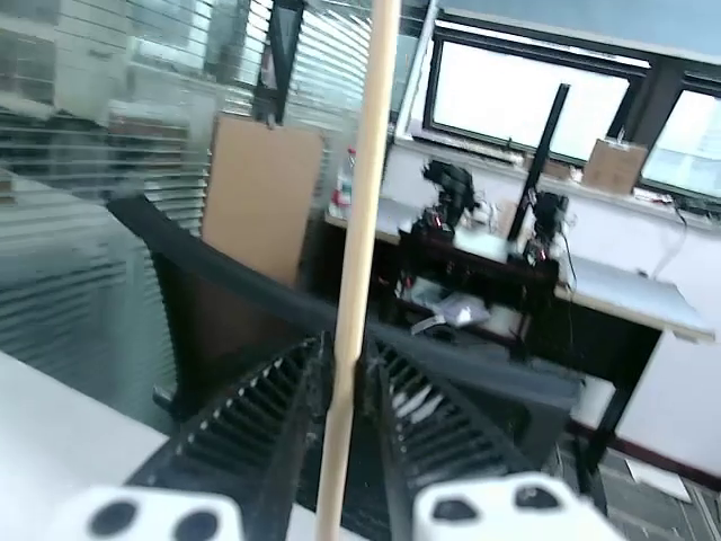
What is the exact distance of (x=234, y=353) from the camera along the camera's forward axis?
0.52m

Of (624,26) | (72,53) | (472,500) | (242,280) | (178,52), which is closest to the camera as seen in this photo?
(472,500)

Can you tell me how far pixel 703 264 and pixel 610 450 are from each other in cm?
69.8

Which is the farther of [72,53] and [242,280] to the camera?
[72,53]

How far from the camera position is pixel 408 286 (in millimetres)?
1184

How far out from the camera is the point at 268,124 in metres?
1.11

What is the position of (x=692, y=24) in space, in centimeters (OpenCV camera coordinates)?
(102.9, -79.1, 162.4)

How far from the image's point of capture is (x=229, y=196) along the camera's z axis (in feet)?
3.50

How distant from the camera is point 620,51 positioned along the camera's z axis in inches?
66.84

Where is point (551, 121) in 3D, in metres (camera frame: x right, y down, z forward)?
(0.408, -0.339, 1.157)

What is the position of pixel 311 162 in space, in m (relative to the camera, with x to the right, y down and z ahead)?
(-0.151, -0.271, 1.275)

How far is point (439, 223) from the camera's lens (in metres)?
1.11

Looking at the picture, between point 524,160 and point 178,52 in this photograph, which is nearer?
point 178,52

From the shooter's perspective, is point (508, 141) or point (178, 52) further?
point (508, 141)

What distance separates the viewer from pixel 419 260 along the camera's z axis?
1.16 meters

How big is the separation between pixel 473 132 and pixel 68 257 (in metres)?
1.48

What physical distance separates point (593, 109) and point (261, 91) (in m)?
1.23

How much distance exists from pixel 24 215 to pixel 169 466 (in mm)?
768

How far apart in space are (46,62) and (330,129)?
761 millimetres

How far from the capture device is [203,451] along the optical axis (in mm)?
88

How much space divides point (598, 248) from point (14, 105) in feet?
5.47

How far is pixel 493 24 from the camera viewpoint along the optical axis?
1.78 metres

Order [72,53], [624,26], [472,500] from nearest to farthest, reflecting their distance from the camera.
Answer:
[472,500]
[72,53]
[624,26]
